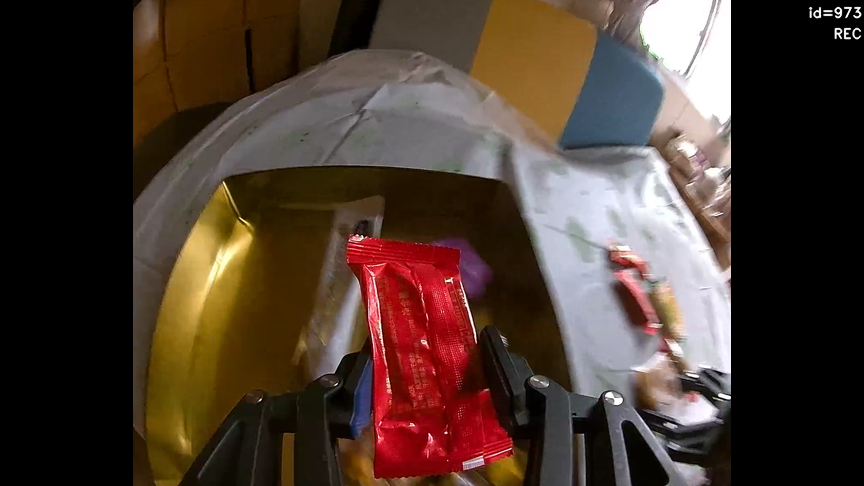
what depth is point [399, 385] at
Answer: I'd say 8.6 cm.
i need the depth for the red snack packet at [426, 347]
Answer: Looks like 9.6 cm.
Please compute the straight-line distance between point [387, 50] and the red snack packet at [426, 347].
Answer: approx 92.4 cm
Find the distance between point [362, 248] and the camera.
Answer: The depth is 12.1 cm.
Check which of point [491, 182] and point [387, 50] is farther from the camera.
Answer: Farther: point [387, 50]
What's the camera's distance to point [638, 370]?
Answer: It's 19.1 cm away.
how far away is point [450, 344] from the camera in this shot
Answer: Around 9.8 cm.
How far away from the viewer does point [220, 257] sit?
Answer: 18.1 cm, roughly.
